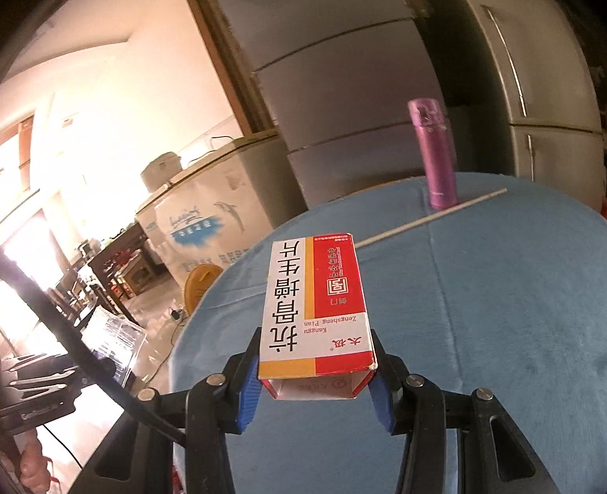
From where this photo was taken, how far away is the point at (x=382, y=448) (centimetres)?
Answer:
13.8 cm.
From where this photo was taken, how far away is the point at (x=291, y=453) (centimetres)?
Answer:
16.0 cm.
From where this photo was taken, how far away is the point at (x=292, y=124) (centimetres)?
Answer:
75.9 cm.
